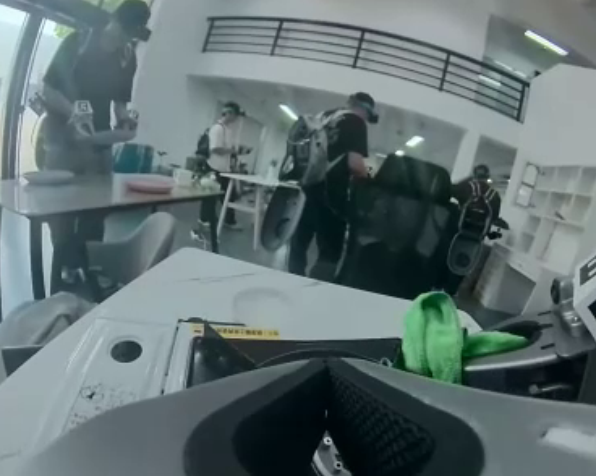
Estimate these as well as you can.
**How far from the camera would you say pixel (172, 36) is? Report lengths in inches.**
130.0 in

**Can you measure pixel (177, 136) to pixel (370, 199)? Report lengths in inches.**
182.0 in

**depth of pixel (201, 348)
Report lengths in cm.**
18.1 cm

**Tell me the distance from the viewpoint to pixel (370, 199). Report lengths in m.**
1.022 m

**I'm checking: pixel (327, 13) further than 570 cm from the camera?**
no

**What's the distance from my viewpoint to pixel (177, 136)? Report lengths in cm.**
435.4 cm

